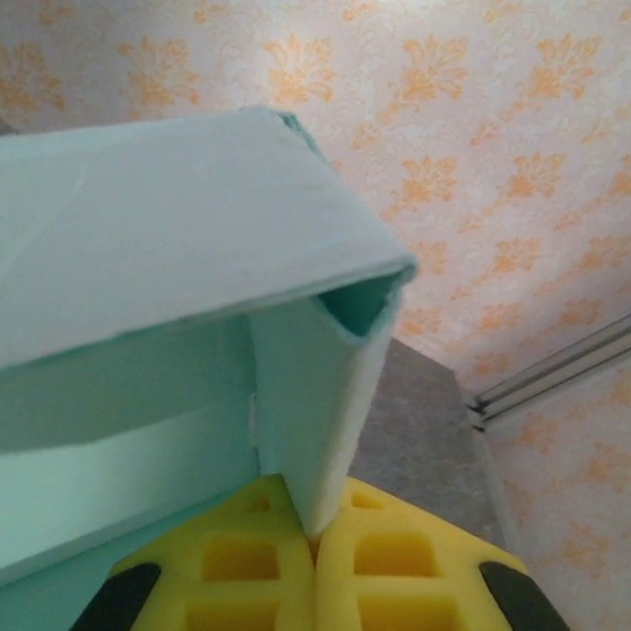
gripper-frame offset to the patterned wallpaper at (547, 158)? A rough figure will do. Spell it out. right by one hundred ninety-four millimetres / up by zero millimetres / forward by three hundred seventy-three millimetres
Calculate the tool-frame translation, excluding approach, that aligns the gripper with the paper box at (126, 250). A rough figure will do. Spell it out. left by nineteen millimetres / up by fifty-five millimetres
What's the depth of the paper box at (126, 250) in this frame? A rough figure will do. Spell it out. fifty-one millimetres
